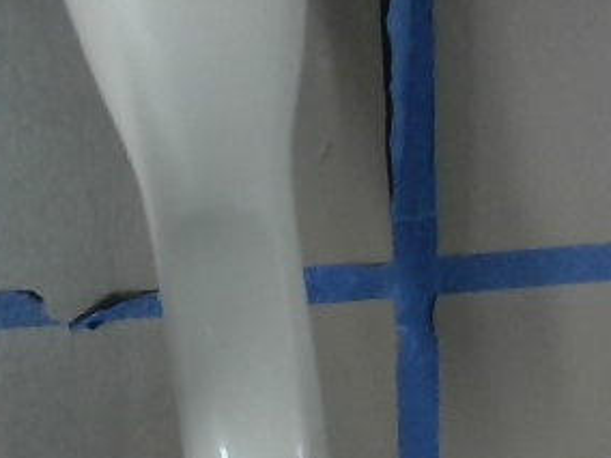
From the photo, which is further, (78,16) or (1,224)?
(1,224)

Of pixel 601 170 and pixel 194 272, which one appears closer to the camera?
pixel 194 272

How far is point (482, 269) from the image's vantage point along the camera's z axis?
0.227 metres

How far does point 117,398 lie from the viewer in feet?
0.783

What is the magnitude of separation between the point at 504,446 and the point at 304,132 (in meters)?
0.098

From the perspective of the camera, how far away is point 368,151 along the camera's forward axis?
0.211 m

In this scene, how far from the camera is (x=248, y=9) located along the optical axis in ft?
0.461

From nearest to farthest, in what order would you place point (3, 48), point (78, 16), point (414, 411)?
point (78, 16) < point (3, 48) < point (414, 411)

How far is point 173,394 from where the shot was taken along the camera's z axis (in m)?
0.239

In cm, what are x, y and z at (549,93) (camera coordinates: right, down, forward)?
(5.0, -2.8, 20.7)

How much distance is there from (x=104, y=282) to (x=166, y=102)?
0.283ft

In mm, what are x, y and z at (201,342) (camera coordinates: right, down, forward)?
(-16, 18, 157)

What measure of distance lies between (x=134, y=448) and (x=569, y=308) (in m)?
0.108

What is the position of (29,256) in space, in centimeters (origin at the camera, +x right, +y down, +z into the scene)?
(-6.1, 0.6, 21.9)

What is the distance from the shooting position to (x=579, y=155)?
0.705 feet

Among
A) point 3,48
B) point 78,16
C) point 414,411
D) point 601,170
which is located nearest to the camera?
point 78,16

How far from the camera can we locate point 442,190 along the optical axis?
0.217m

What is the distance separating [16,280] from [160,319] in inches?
1.32

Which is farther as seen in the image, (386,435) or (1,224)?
(386,435)

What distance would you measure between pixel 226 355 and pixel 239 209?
2.3cm

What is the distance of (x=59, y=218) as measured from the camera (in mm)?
215

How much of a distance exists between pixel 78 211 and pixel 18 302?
0.028 meters

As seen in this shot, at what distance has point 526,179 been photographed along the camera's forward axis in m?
0.217
